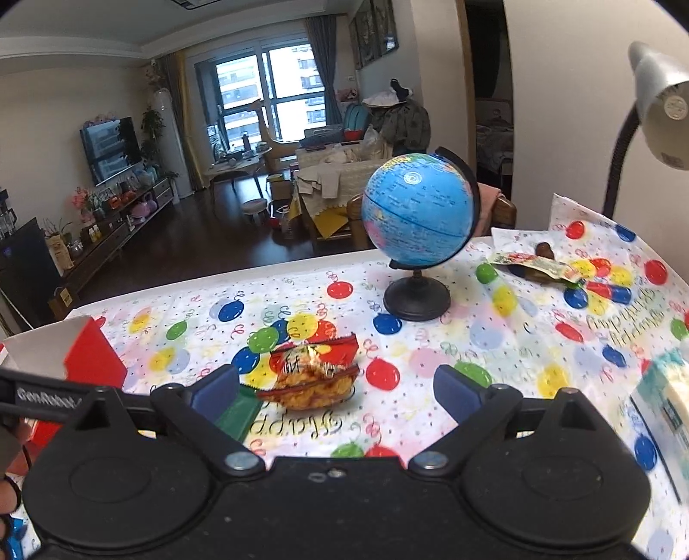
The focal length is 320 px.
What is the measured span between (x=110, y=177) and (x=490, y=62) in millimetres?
5276

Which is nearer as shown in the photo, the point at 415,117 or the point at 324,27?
the point at 415,117

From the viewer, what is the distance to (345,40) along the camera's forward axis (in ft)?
11.255

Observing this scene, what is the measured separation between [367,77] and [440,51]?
5.889 feet

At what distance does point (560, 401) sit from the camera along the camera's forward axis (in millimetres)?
72

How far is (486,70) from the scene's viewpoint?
3486 millimetres

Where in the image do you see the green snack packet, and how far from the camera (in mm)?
[239, 414], 319 mm

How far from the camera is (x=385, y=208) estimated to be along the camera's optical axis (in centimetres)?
33.2

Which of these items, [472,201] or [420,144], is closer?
[472,201]

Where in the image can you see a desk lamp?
(659, 108)

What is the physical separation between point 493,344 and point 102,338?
20.12 inches

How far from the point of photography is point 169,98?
11.357 feet

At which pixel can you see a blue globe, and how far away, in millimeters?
[420,216], 317 millimeters

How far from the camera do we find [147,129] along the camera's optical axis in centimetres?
337.3

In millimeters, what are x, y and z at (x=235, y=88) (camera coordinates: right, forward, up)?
(-1529, 3874, 3041)

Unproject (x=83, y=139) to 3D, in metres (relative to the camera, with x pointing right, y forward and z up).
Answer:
(-2.708, 2.290, 1.636)

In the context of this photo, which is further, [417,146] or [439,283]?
[417,146]

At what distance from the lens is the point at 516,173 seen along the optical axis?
3.102 feet

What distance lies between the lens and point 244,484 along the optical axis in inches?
1.93

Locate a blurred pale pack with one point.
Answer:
(663, 401)

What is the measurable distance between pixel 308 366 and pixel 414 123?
1.850m
